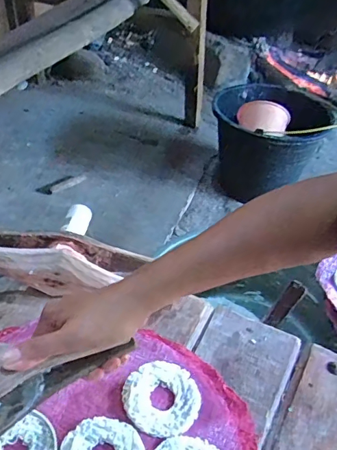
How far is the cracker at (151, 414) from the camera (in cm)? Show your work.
Endpoints: (121, 399), (201, 399)
Physical span: about 8.6 cm
Span in pixels = 201 - 121 = 80 px
Focal length: about 460 px
Depth = focal length * physical span / span in pixels = 460 * 8.6 / 80 = 49.5 cm
